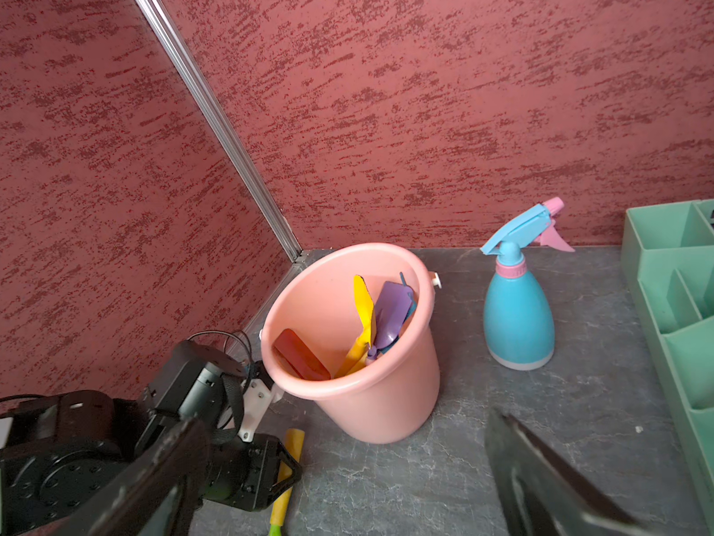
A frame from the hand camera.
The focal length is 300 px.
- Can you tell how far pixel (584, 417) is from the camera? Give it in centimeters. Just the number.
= 35.6
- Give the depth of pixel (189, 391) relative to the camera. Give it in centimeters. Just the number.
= 26.7
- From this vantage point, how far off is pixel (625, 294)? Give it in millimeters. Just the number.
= 439
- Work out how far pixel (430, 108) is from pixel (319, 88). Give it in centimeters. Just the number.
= 21.4
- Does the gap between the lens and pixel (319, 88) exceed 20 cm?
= yes
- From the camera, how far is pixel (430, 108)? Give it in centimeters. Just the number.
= 50.3
